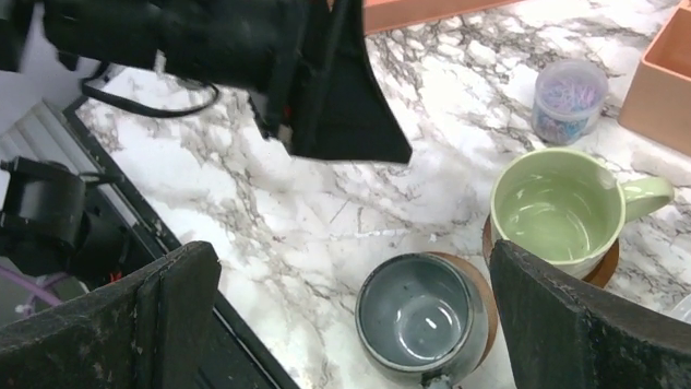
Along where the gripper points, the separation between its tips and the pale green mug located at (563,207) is 6.3 inches.
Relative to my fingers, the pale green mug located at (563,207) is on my right.
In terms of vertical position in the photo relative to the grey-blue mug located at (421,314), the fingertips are further up.
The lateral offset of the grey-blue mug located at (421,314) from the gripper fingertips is 1.9 inches right.
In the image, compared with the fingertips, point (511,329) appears lower.
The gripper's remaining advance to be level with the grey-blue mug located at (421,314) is 3.2 inches.
